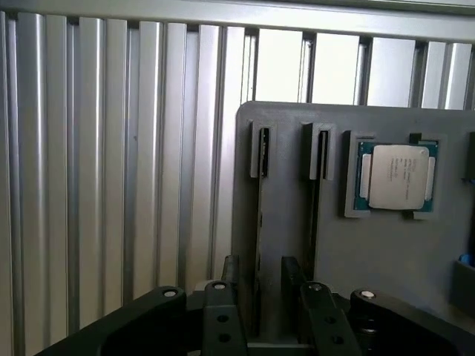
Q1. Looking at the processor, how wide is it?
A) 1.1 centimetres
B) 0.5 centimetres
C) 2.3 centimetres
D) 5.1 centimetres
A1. D) 5.1 centimetres

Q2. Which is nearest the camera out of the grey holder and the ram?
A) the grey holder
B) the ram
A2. B) the ram

